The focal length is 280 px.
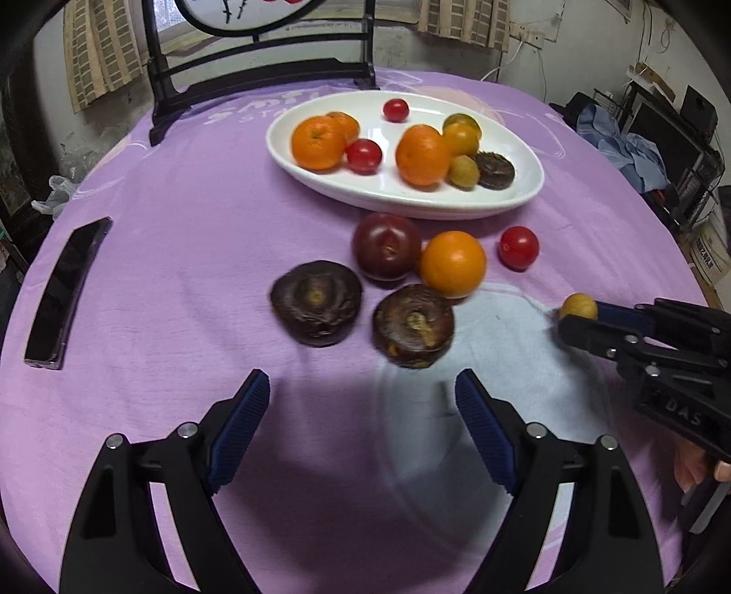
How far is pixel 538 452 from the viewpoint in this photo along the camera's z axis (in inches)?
2.32

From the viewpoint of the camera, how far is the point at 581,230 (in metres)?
0.21

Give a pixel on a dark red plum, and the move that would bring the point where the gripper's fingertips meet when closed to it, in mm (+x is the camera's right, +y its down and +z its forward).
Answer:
(386, 246), offset (13, -62, 8)

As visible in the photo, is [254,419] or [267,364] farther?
[267,364]

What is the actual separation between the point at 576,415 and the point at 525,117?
46.3 cm

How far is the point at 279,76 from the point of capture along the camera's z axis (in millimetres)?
325

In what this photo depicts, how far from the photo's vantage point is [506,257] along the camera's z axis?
169 millimetres

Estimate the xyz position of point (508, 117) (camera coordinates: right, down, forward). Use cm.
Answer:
(23.2, -29.0, 33.0)

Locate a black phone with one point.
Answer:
[64, 293]

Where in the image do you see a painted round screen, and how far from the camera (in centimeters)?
(261, 78), 32.0 centimeters

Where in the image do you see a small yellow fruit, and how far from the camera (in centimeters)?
(578, 307), 12.8 centimeters

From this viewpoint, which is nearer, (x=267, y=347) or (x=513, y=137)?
(x=267, y=347)

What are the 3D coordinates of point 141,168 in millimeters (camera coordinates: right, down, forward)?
(-272, -163, 238)

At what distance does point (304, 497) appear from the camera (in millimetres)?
101

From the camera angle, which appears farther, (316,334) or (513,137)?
(513,137)

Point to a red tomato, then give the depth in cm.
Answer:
(519, 248), 16.1 cm

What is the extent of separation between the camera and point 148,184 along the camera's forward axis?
0.717ft

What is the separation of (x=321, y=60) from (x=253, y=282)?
398 millimetres

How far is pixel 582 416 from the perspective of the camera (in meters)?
0.12

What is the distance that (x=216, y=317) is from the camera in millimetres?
146

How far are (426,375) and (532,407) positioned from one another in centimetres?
6.5

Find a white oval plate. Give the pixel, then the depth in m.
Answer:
(524, 197), 0.161 m

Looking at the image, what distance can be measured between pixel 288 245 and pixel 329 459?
12.9cm
